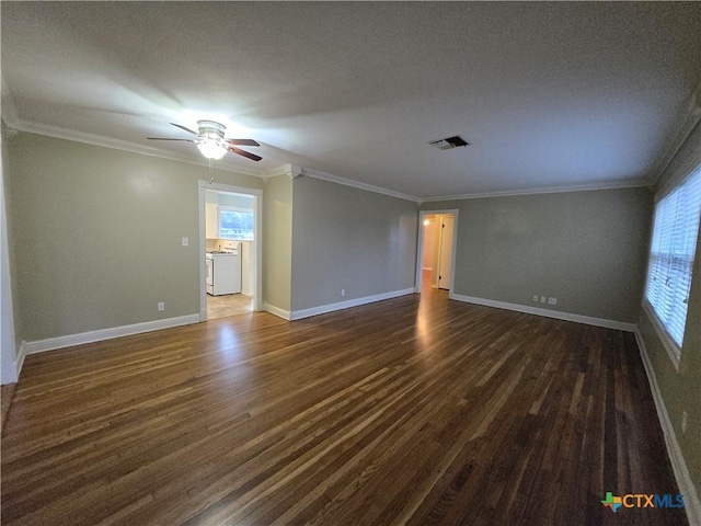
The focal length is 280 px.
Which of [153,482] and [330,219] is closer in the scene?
[153,482]

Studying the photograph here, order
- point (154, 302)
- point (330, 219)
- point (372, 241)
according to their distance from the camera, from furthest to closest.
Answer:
point (372, 241) > point (330, 219) > point (154, 302)

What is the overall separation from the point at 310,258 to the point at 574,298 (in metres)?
4.70

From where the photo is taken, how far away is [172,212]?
154 inches

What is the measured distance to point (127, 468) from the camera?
1.62 metres

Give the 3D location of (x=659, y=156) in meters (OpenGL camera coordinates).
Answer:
(3.48, 1.20, -3.15)

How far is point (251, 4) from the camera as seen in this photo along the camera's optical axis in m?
1.30

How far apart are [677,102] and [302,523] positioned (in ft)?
11.6

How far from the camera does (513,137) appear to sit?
2779 millimetres

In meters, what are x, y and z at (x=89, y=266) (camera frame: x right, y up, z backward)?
(-3.10, -0.05, -3.33)

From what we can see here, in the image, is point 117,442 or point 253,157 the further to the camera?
point 253,157

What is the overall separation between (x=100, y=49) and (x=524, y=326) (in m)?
5.73

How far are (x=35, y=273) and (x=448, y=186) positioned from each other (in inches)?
234

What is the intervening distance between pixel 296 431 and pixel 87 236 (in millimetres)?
3367

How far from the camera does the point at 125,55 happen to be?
1.69m

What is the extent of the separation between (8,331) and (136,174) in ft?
6.80

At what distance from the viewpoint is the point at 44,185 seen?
302cm

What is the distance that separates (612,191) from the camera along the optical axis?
457cm

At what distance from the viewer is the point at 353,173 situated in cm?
462

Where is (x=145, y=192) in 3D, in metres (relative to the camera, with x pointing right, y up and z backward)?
(-2.69, 0.92, -3.67)

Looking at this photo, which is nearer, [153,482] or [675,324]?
[153,482]

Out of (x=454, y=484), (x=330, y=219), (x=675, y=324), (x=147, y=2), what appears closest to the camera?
(x=147, y=2)

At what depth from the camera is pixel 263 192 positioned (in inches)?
194
